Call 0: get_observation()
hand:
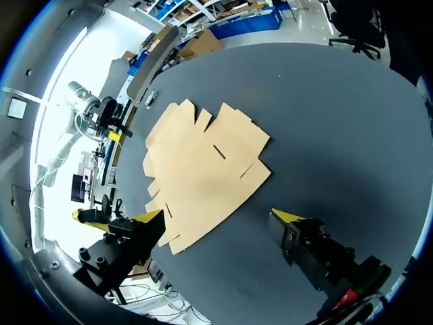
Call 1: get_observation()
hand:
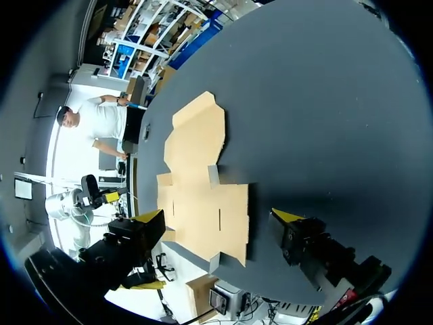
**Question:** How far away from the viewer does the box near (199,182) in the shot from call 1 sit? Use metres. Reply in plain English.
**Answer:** Estimated at 0.315 metres.

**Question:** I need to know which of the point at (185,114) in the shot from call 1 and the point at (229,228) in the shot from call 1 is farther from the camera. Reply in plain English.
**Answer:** The point at (185,114) in the shot from call 1 sits farther back.

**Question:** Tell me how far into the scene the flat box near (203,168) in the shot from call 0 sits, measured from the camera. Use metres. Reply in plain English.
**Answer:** Its depth is about 0.289 metres.

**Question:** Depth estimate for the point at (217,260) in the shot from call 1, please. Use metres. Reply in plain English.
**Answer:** Estimated at 0.240 metres.

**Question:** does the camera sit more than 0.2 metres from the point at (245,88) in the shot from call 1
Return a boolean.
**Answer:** True

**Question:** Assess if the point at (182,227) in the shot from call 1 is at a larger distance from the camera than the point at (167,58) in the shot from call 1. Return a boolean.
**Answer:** False

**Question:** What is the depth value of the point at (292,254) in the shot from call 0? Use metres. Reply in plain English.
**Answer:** Roughly 0.063 metres from the viewpoint.

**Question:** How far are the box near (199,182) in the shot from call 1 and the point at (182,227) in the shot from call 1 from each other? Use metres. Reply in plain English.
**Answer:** 0.148 metres or so.

